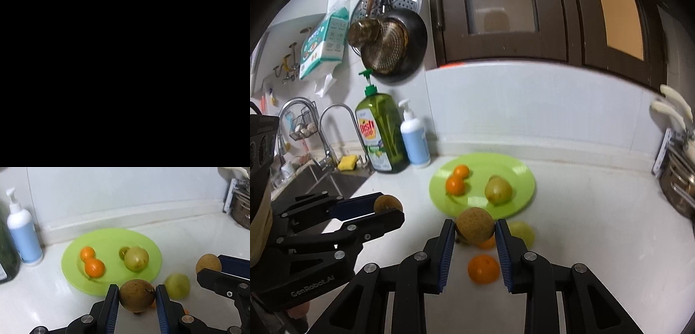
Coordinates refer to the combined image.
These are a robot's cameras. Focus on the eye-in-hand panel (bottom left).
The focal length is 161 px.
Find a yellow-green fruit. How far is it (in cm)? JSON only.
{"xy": [177, 286], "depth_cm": 26.8}
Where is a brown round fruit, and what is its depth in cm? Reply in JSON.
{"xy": [137, 295], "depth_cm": 10.9}
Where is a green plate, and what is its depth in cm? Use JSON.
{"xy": [147, 242], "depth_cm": 39.8}
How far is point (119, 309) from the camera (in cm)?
26.5
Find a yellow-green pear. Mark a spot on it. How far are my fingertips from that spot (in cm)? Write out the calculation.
Where the fingertips would meet: pixel (136, 289), depth: about 13.1 cm
Yellow-green pear: pixel (137, 258), depth: about 30.9 cm
Ahead = object depth - fingertip depth = 30.9 - 13.1 = 17.8 cm
Right of the fingertips: about 0.1 cm
Down from the fingertips: about -1.5 cm
Total distance = sqrt(ahead^2 + right^2 + down^2) = sqrt(17.8^2 + 0.1^2 + (-1.5)^2) = 17.9 cm
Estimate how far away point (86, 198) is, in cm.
39.4
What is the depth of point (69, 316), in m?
0.243
